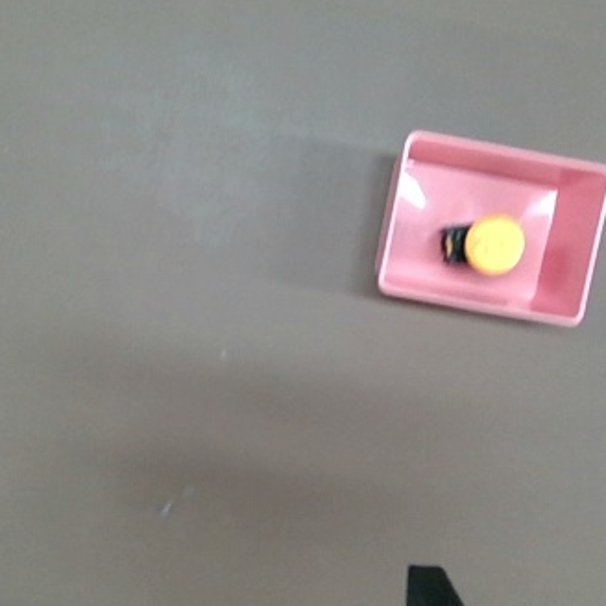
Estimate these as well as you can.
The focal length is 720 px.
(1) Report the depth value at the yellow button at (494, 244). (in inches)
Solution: 18.5 inches
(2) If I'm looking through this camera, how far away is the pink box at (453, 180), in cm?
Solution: 55.1 centimeters
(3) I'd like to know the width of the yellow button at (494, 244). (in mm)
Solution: 38 millimeters
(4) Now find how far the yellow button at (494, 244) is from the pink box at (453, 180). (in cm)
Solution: 10.0 centimeters
